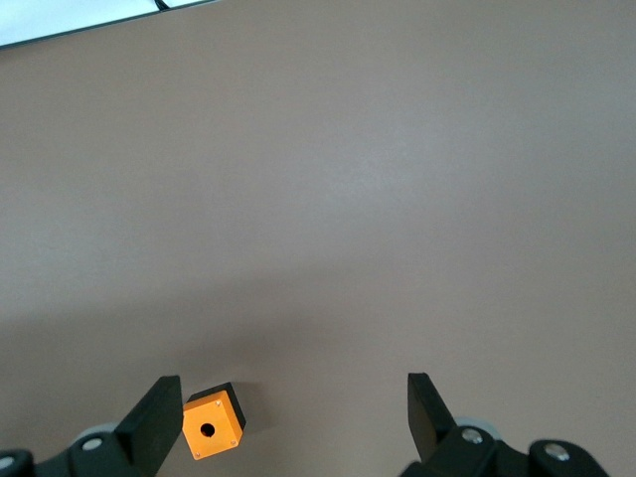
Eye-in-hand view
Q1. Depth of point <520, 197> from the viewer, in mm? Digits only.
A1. 598

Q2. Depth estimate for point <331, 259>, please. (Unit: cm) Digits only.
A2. 61.2

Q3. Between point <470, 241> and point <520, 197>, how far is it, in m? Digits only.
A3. 0.104

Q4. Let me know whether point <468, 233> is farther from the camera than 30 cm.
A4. Yes

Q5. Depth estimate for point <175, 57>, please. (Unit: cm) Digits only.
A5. 59.5

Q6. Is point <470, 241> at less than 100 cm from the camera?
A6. Yes

